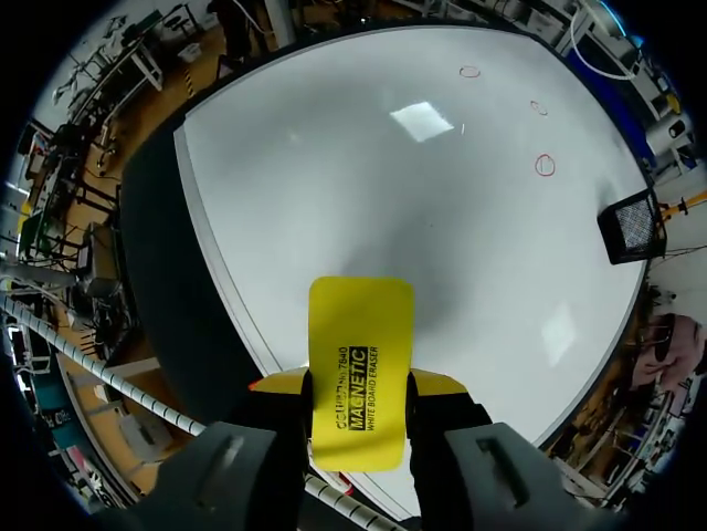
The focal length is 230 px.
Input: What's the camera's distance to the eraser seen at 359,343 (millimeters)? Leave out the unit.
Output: 94
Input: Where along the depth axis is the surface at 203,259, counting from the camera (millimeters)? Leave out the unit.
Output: 175
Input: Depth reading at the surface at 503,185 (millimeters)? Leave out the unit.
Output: 181
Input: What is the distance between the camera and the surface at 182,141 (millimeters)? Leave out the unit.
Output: 191
